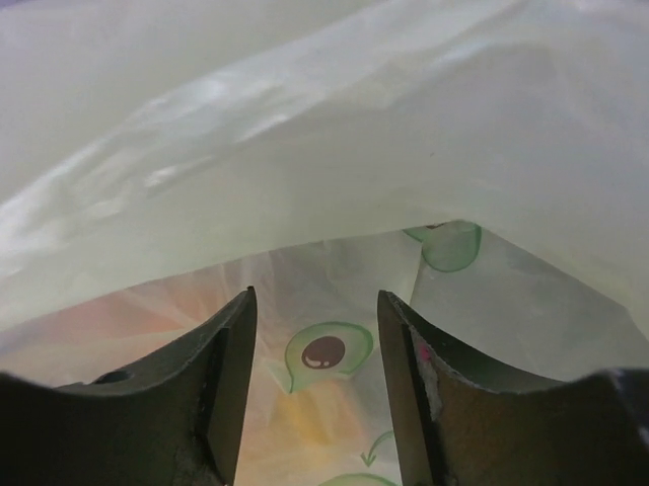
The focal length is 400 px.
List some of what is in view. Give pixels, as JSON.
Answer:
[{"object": "bag", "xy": [325, 142]}]

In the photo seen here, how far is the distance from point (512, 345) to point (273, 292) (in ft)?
0.428

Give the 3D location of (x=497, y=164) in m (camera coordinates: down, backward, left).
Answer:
(-0.036, -0.177, -0.078)

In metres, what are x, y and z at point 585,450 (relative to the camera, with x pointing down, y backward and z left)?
(0.020, -0.038, -0.025)

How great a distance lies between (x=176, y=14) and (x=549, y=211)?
11.24 inches

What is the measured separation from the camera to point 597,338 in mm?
177

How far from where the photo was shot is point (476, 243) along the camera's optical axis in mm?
192

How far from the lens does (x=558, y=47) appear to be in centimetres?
16.6

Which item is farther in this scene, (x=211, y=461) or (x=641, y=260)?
(x=641, y=260)

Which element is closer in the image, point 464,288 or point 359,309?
point 464,288

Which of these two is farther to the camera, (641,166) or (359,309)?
(359,309)

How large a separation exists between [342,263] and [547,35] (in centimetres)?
14.6

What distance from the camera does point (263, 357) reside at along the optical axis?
0.707ft

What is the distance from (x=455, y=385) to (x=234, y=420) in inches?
2.73

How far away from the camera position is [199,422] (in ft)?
0.259

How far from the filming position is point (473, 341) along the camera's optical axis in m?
0.211

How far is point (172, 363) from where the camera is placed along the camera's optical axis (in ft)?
0.268

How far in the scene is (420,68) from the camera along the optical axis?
192 mm
